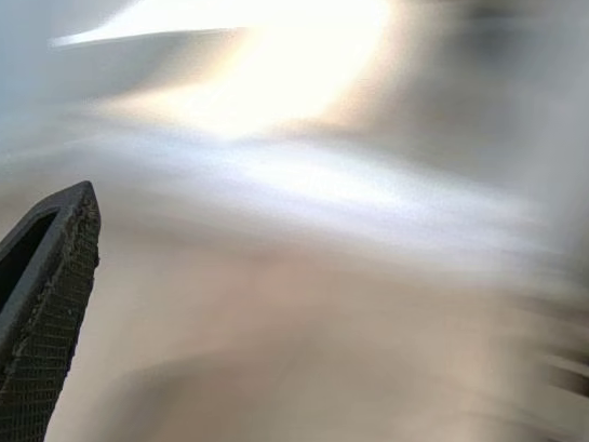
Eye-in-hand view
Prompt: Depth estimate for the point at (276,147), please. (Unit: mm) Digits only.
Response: 442

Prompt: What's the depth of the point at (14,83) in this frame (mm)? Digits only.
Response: 464

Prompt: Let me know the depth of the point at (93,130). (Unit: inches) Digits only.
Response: 19.0

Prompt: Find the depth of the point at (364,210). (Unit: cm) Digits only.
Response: 42.7

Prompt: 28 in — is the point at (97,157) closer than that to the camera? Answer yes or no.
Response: Yes.

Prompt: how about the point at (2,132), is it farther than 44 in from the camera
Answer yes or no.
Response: No.

